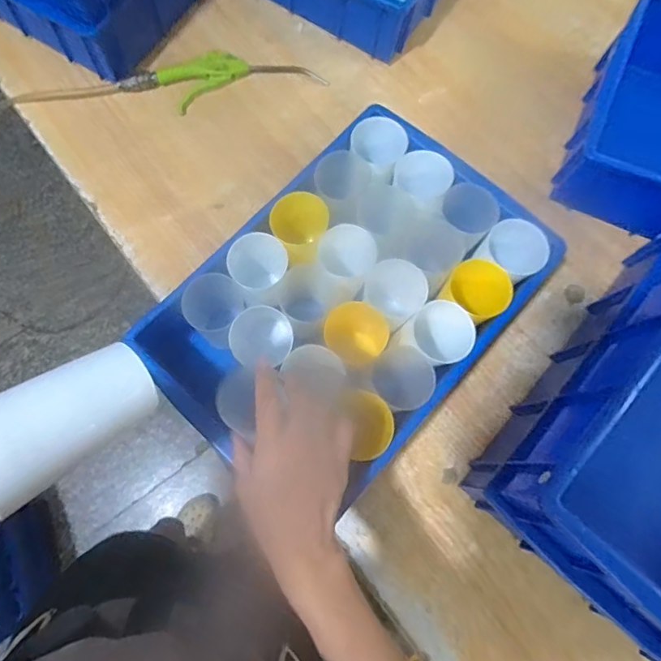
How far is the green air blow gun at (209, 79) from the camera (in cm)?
68.8
